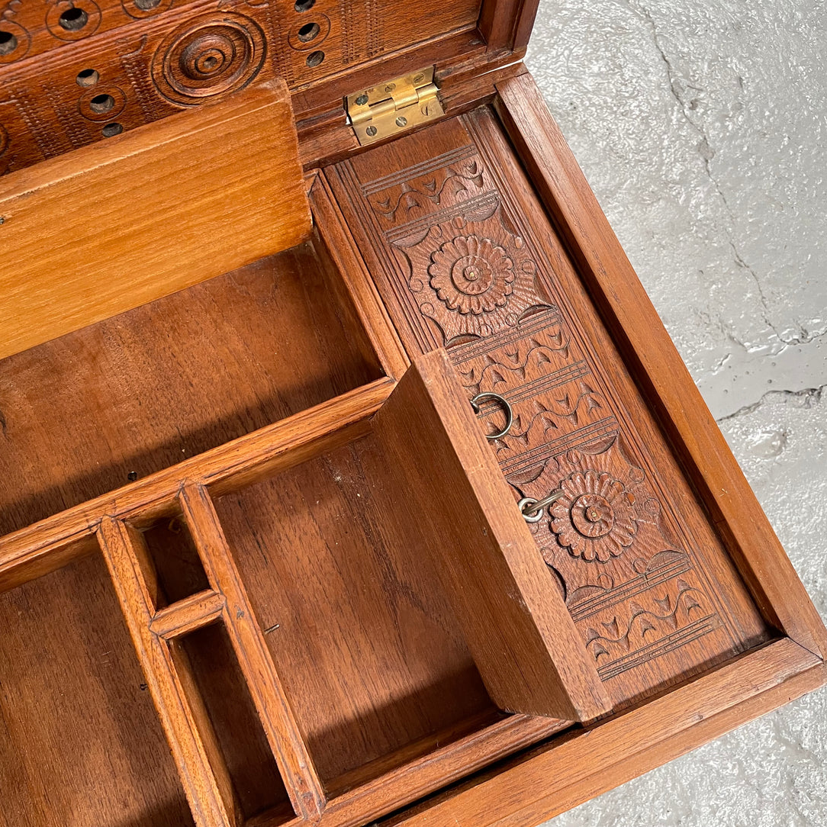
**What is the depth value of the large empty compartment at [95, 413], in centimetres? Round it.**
49 cm

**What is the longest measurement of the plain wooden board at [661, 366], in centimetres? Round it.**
26 cm

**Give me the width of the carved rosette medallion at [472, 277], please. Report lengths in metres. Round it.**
0.07 m

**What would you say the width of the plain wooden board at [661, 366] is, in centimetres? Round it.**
2 cm

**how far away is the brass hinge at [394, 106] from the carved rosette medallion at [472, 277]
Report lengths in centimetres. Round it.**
8 cm

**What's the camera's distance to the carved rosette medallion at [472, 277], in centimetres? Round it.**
48 cm

